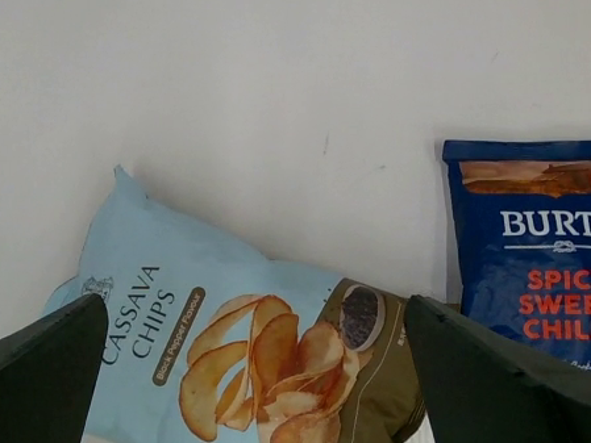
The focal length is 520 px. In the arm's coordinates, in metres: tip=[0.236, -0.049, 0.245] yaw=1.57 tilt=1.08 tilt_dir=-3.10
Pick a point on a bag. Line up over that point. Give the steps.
Bag: pixel (259, 371)
Going straight down, the gripper lands at: (280, 335)
Error right in the picture ≈ -0.012 m
Error up in the picture ≈ -0.021 m
Picture right, in the arm's axes = (cos(yaw), sin(yaw)) = (cos(1.57), sin(1.57)) = (0.001, 1.000)
Picture up, in the arm's axes = (-sin(yaw), cos(yaw)) = (-1.000, 0.001)
Move = error right * picture right + error up * picture up = -0.012 * (0.001, 1.000) + (-0.021) * (-1.000, 0.001) = (0.021, -0.012) m
Goal = tip + move = (0.236, -0.049) + (0.021, -0.012) = (0.257, -0.061) m
Length of the move = sqrt(0.021^2 + (-0.012)^2) = 0.024 m
Lined up before the move (within 0.02 m)? 0.024 >= 0.02, so no
